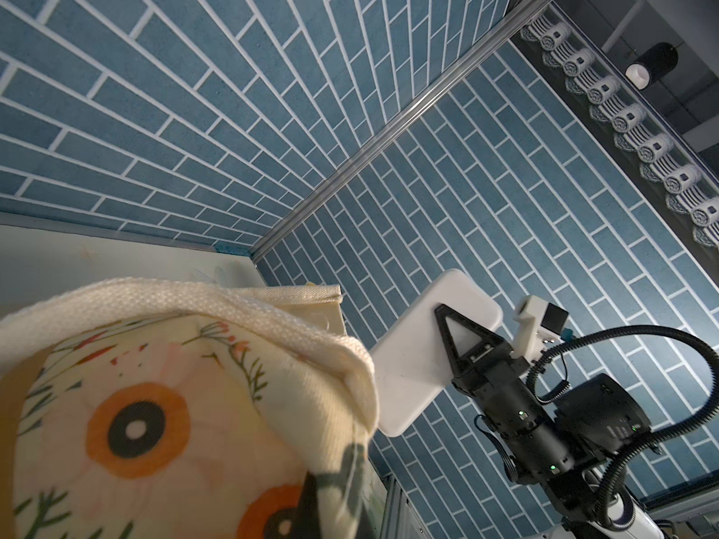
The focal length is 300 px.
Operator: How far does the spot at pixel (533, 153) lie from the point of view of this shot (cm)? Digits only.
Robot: 77.6
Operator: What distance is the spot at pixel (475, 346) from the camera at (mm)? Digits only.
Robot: 353
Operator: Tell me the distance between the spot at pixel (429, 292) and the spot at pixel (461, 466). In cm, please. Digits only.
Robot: 63.6
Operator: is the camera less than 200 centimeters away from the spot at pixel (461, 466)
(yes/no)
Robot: Yes
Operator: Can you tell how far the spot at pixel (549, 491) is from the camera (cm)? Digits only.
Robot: 32.9
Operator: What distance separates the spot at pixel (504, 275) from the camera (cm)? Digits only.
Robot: 78.1
